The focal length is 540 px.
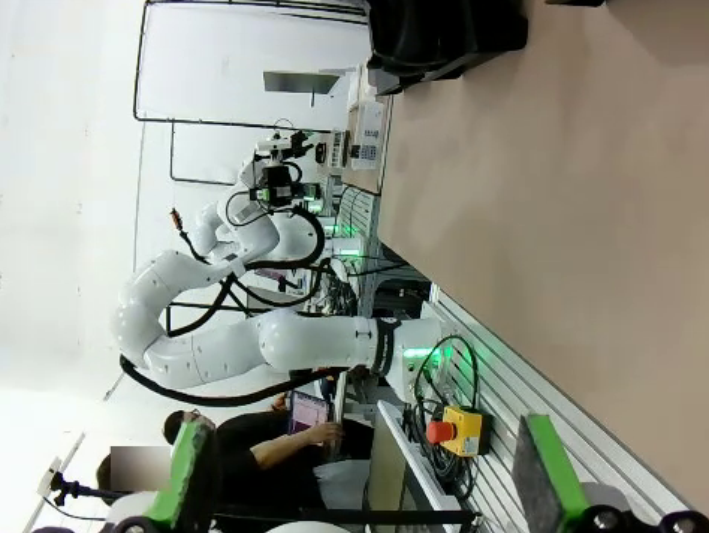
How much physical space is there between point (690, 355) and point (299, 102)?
4.581 m

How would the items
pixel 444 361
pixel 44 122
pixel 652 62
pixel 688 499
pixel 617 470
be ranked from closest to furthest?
pixel 688 499 → pixel 652 62 → pixel 617 470 → pixel 444 361 → pixel 44 122

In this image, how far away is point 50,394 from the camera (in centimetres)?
404.0

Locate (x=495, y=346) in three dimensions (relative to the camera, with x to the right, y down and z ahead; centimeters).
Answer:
(24.5, 13.7, 91.0)

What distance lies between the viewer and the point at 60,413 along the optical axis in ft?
12.500

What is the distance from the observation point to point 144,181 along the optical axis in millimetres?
4396

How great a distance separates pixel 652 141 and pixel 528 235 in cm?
20.6

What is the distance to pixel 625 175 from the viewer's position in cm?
39.3

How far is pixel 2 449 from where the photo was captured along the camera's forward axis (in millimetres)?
3221

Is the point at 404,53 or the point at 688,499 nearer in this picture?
the point at 688,499

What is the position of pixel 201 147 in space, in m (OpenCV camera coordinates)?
(-1.331, -1.041, 4.523)

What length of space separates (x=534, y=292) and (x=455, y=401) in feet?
1.896

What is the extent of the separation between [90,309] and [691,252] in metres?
4.882

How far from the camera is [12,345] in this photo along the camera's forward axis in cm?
426.4

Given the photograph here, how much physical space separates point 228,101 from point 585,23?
4.346 metres

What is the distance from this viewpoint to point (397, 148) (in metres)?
1.192

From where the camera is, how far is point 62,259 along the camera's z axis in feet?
14.089

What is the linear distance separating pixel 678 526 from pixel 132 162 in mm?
4758

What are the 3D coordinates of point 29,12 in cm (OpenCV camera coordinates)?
(-281.3, -223.3, 375.5)

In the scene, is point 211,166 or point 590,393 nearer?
point 590,393

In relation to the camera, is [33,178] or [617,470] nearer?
[617,470]

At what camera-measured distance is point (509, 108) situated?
62.2 centimetres

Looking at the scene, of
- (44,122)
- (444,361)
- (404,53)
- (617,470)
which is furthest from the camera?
(44,122)
